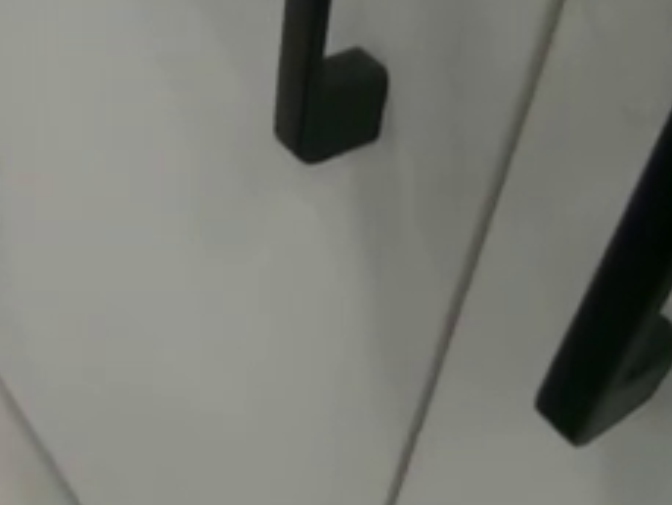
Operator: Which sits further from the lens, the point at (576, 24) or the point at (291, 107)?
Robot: The point at (291, 107)
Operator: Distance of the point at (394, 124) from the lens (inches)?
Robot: 8.0 in
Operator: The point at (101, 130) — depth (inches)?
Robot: 12.9 in
